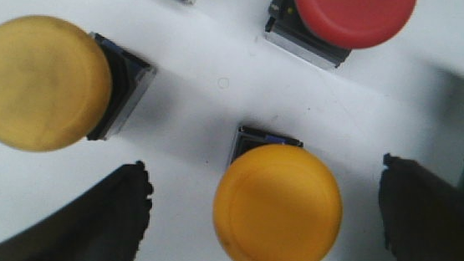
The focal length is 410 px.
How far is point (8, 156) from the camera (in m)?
0.186
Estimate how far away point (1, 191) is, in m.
0.185
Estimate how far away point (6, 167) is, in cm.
18.5
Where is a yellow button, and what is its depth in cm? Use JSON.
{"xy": [52, 69], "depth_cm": 11.5}
